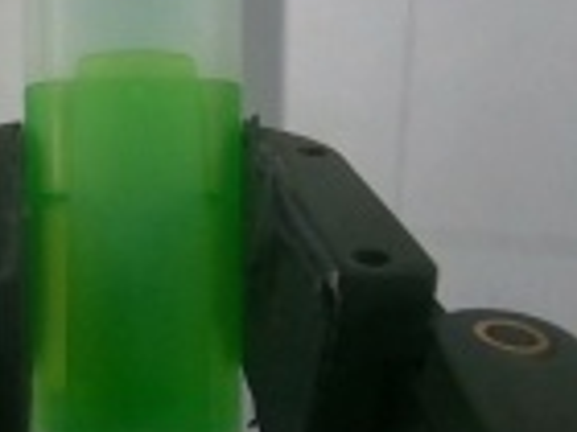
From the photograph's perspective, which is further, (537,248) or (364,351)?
(537,248)

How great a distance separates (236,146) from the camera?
9.2cm

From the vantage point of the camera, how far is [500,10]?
0.450 ft

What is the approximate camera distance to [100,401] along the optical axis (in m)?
0.09

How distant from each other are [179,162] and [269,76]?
0.05m

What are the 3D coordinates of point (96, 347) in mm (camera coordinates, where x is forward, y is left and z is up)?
(86, 19, -13)

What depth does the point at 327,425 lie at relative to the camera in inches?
3.12

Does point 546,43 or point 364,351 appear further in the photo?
point 546,43

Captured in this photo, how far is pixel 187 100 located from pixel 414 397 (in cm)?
3.5

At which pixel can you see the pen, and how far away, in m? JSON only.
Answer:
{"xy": [133, 207], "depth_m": 0.087}

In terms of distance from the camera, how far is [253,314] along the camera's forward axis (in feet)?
0.29

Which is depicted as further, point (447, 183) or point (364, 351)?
point (447, 183)

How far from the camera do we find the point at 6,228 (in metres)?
0.07

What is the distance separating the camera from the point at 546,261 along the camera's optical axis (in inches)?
5.29

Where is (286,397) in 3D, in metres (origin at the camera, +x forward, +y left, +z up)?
(0.082, 0.000, -0.016)

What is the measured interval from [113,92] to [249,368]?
0.03 meters

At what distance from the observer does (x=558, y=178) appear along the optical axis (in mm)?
136
